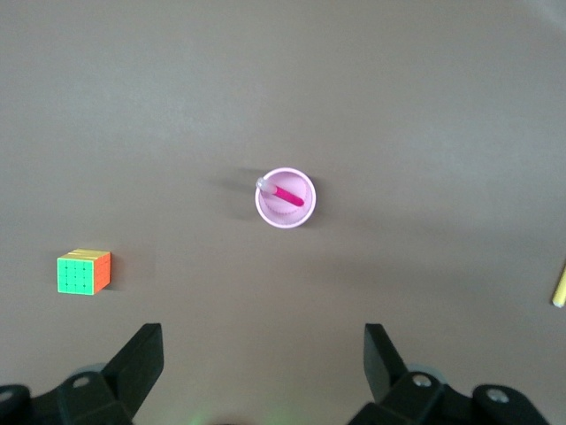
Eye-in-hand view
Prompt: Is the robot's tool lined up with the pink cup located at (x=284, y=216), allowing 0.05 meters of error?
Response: yes

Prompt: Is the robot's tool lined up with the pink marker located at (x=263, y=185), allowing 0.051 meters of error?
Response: no

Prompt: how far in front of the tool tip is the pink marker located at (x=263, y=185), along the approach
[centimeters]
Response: Around 34 centimeters forward.

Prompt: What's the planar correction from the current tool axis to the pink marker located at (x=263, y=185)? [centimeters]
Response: The gripper should go 2 centimeters left and 8 centimeters up.

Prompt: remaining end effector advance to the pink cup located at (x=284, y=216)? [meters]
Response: Roughly 0.42 meters ahead of the tips.

